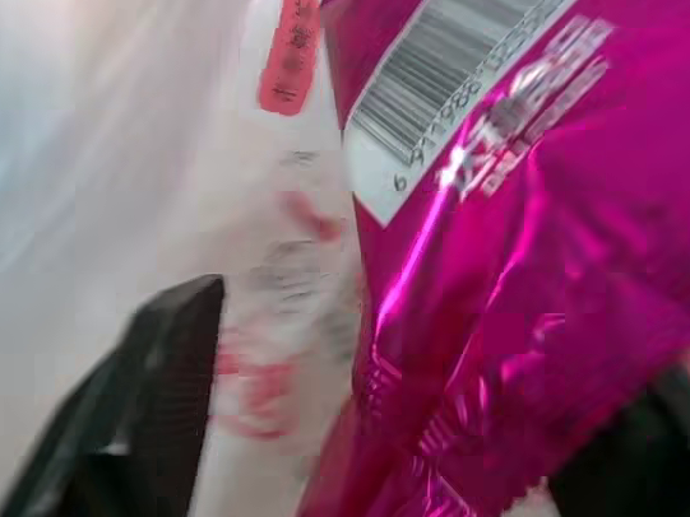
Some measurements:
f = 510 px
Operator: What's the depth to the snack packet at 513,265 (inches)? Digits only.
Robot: 2.5
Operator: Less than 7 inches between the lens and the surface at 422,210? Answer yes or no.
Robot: yes
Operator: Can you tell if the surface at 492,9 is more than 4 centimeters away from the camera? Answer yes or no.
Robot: yes
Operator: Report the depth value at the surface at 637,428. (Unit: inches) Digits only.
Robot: 2.5
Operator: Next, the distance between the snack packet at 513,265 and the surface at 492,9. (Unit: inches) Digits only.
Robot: 1.4
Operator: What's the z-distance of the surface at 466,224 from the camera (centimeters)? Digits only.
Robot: 6.7
